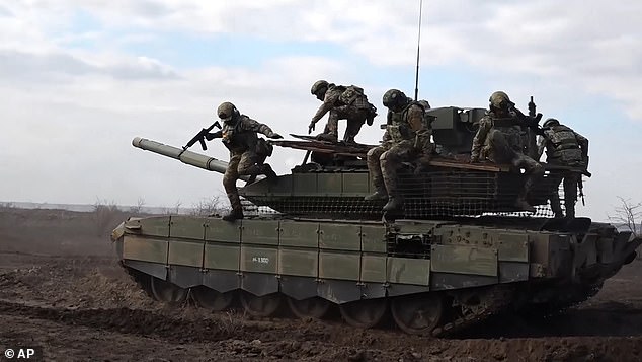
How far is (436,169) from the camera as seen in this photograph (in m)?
11.9

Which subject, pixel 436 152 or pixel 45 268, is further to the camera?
pixel 45 268

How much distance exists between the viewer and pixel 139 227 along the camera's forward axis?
14227 mm

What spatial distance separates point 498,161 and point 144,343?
214 inches

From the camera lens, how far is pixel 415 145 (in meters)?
11.9

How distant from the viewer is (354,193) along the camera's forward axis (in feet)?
41.5

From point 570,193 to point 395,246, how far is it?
3.32 m

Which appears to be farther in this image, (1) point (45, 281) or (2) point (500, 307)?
(1) point (45, 281)

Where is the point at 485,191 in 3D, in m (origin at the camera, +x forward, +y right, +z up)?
(11.59, 2.35, -0.14)

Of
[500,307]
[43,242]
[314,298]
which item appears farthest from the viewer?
[43,242]

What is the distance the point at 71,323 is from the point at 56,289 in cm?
502

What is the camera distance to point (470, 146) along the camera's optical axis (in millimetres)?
13492

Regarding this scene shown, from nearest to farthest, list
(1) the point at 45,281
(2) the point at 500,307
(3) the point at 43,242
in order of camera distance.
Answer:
1. (2) the point at 500,307
2. (1) the point at 45,281
3. (3) the point at 43,242

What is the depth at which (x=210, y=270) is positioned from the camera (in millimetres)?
13430

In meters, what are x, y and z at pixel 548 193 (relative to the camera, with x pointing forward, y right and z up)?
(12.48, 3.50, -0.19)

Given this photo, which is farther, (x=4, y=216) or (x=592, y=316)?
(x=4, y=216)

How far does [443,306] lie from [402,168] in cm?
210

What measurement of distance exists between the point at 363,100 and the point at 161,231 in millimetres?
4135

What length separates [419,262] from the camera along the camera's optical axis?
37.3 ft

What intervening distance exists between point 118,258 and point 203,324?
386cm

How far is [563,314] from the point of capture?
1379 cm

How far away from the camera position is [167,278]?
1396cm

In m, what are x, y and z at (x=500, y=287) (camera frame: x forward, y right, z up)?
(10.87, 2.41, -1.42)
